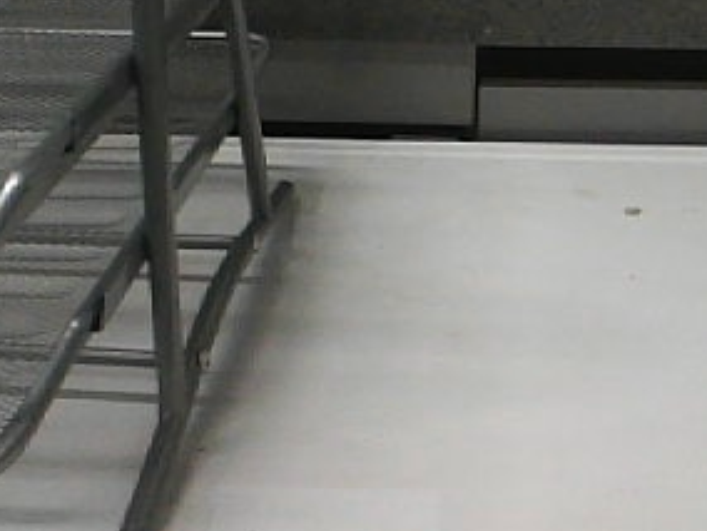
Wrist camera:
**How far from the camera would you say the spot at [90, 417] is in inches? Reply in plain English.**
Close to 18.0 inches.

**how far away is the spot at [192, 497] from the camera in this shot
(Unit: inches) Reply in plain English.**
The camera is 16.2 inches from the spot at [192, 497].

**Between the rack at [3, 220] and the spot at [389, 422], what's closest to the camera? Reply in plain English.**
Pretty sure it's the rack at [3, 220].

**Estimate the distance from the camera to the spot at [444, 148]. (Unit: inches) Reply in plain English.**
Its depth is about 26.9 inches.

